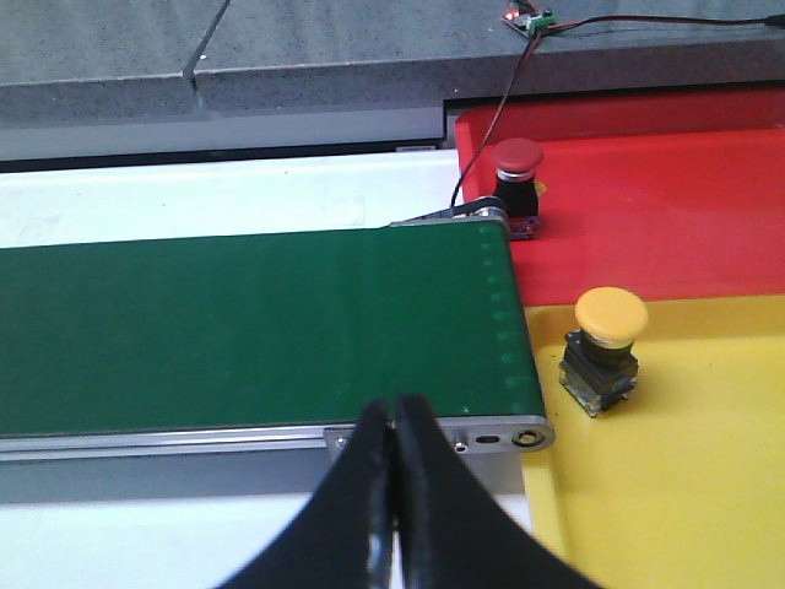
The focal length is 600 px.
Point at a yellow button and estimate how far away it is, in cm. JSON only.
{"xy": [611, 313], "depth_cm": 32.7}
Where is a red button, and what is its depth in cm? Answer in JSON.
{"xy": [516, 156], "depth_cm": 43.8}
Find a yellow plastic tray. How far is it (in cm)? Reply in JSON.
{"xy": [660, 491], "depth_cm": 33.2}
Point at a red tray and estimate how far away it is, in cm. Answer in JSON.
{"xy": [664, 201], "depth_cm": 50.6}
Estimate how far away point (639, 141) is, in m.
0.568
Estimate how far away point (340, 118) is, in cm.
57.4
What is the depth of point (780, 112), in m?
0.553
